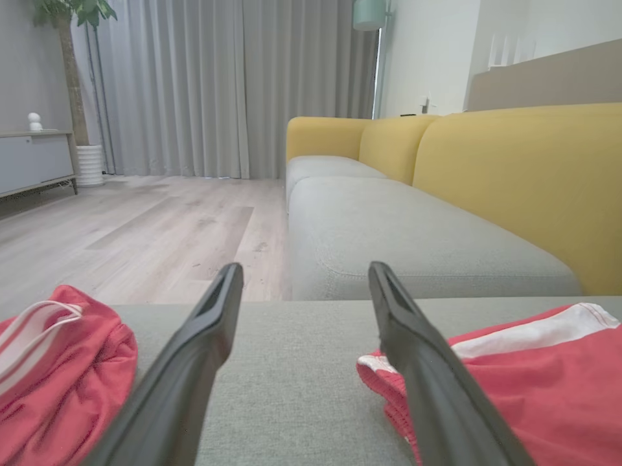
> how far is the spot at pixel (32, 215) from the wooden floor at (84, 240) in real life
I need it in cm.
73 centimetres
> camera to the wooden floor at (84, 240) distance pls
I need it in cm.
158 centimetres
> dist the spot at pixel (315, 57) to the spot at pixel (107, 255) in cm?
289 centimetres
